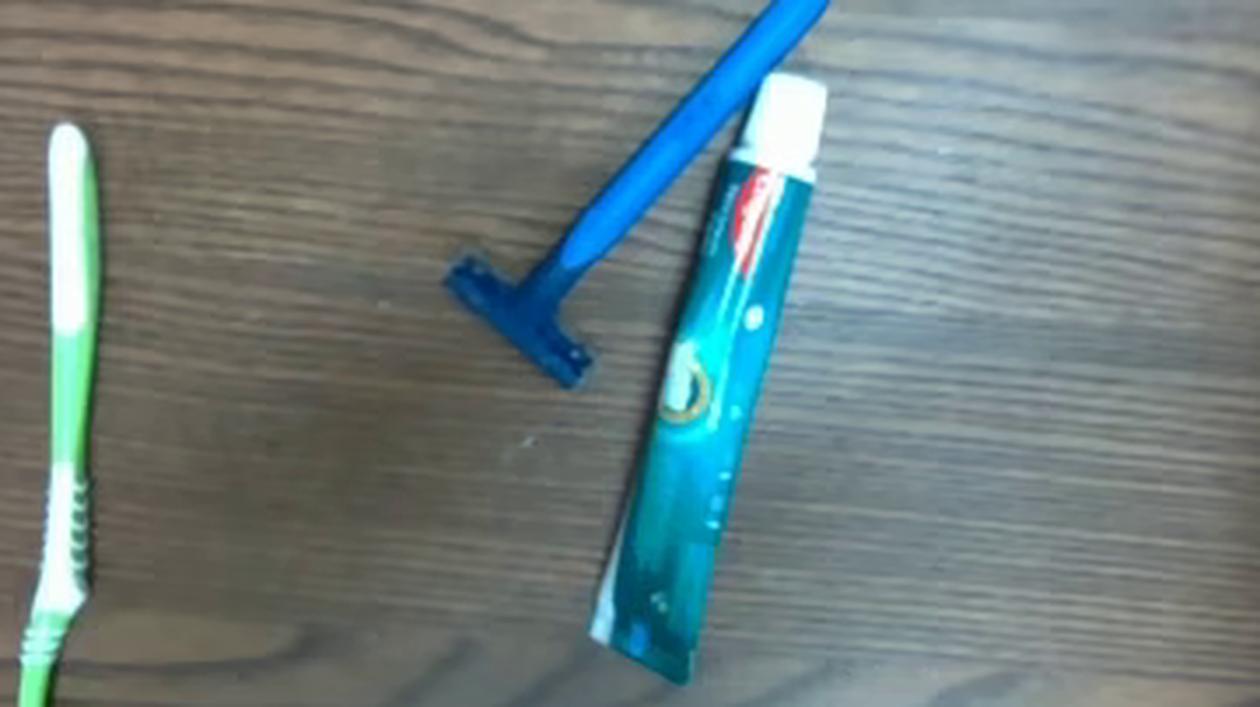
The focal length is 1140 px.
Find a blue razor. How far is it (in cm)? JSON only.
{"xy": [516, 306], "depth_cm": 26.8}
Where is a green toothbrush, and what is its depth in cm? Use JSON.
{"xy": [71, 180], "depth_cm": 26.8}
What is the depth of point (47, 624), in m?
0.28
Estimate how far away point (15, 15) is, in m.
0.27
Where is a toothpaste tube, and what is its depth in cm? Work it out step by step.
Position in the image: (649, 617)
Endpoints: (638, 660), (786, 73)
Size in the image = √((786 - 638)² + (660 - 73)²) = 605 px
True size ≈ 14.3 cm
Depth = focal length × true size / size in the image = 1140 × 14.3 / 605 = 26.9 cm
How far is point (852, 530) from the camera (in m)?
0.29
